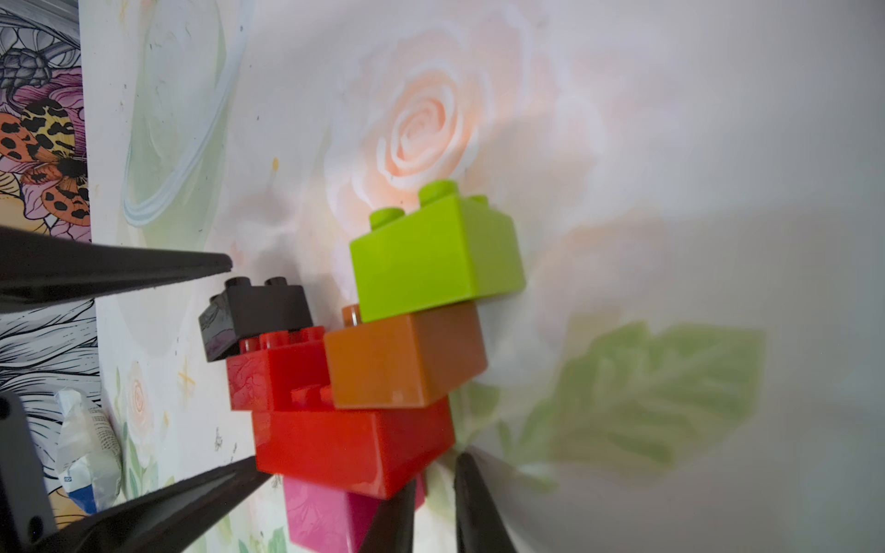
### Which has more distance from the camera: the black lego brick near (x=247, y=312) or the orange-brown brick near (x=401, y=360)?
The black lego brick

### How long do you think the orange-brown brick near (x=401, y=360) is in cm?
Approx. 4.6 cm

